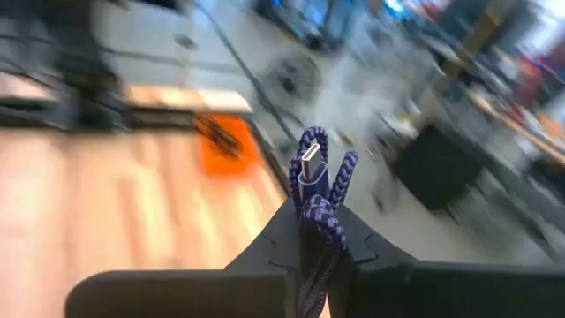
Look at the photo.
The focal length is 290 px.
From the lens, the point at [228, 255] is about 48.4 centimeters away.
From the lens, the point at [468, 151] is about 217.1 centimeters away.
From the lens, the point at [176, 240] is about 46.8 centimeters away.
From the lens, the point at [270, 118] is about 248.2 centimeters away.
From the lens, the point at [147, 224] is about 47.1 centimeters away.
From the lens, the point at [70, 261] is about 39.1 centimeters away.
